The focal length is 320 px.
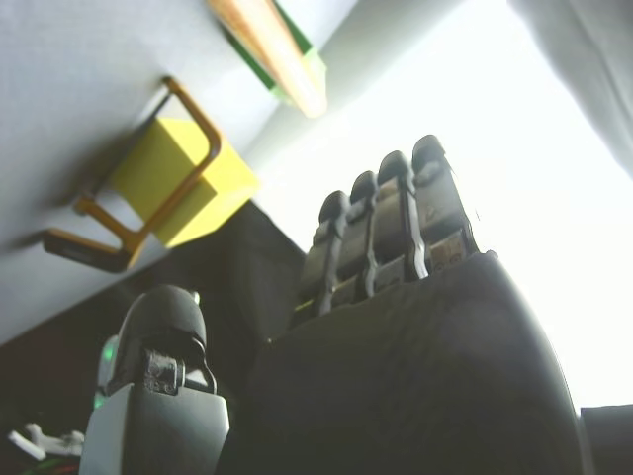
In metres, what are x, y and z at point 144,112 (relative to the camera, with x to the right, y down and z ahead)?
(-0.194, -0.141, 0.325)

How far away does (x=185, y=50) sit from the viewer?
294mm

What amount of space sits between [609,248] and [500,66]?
35.2 cm

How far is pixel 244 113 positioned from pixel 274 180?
0.23m

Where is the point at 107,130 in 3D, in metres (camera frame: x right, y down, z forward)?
(-0.220, -0.117, 0.307)

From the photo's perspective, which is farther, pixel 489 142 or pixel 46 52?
pixel 489 142

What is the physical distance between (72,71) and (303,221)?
539 mm

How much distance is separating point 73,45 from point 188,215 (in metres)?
0.18

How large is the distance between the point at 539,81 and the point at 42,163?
1.967 feet

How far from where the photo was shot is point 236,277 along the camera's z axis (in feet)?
2.61

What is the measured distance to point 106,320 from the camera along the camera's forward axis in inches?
26.92

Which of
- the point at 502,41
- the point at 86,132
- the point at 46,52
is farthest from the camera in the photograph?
the point at 502,41

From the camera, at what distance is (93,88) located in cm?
25.4

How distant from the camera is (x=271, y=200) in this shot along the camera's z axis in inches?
29.03

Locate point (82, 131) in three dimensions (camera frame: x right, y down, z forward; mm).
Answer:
(-227, -108, 284)

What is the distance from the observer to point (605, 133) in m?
0.46

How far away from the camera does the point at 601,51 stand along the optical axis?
1.367ft

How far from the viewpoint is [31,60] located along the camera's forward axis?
20.0 centimetres

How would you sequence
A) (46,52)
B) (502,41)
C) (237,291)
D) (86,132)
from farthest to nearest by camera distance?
(237,291) → (502,41) → (86,132) → (46,52)

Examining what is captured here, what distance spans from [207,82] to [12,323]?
19.64 inches

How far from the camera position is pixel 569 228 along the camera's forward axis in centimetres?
55.5

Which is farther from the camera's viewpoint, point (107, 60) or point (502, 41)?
point (502, 41)

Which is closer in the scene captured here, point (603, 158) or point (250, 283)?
point (603, 158)
